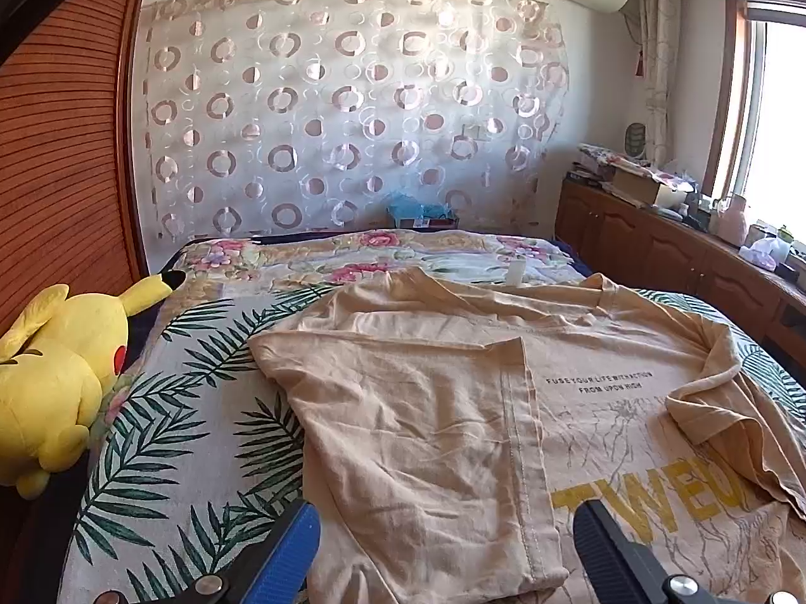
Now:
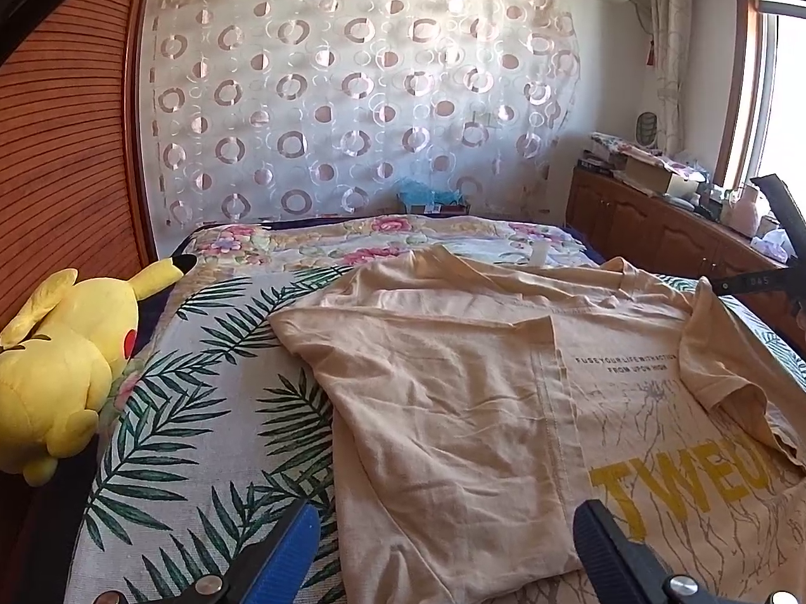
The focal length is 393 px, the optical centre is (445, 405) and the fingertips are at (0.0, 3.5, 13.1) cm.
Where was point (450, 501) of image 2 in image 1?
[410, 523]
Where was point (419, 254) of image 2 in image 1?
[396, 276]
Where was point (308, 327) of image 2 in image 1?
[284, 352]
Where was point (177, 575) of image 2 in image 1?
[159, 589]
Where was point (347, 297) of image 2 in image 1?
[324, 320]
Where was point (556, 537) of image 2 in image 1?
[511, 559]
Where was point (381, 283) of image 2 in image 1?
[357, 306]
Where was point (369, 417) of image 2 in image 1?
[336, 442]
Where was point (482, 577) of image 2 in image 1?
[437, 597]
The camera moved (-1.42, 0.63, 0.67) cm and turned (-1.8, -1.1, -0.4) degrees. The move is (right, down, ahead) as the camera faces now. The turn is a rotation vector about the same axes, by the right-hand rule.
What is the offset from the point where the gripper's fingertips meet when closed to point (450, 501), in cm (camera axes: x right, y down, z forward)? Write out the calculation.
Same point in image 1: (410, 523)
Lens distortion: small
Corrected for the turn = (410, 523) rotated by (1.8, 1.1, 0.4) degrees = (417, 509)
Parallax in x = 417 - 450 = -33 px
Pixels from centre = 417 - 445 = -28 px
Depth = (focal length · move right - pixels from centre · move ahead) / parallax = (393 · (-1.42) - (-28) · 0.67) / (-33) = (-558.06 - (-18.76)) / (-33) = -539.3 / (-33) = 16.3 cm
Right of the camera = (x - centre x) · depth / focal length = (450 - 445) · 16.3 / 393 = 0.2 cm
Down from the camera = (y - centre y) · depth / focal length = (501 - 405) · 16.3 / 393 = 4.0 cm
From the fingertips = (right, down, depth) - fingertips = (0.2, 4.0, 16.3) - (0.0, 3.5, 13.1) = (0.2, 0.5, 3.2) cm
Would closing now pinch that exact spot? no
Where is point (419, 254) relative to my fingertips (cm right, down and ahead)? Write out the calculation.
Same point in image 1: (396, 276)
Lens distortion: too large to triangulate
Depth ≈ 32.3 cm
Right of the camera ≈ -2.2 cm
Down from the camera ≈ -13.1 cm
From the fingertips = (right, down, depth) - fingertips = (-2.2, -13.1, 32.3) - (0.0, 3.5, 13.1) = (-2.2, -16.6, 19.2) cm
Would closing now pinch that exact spot? no
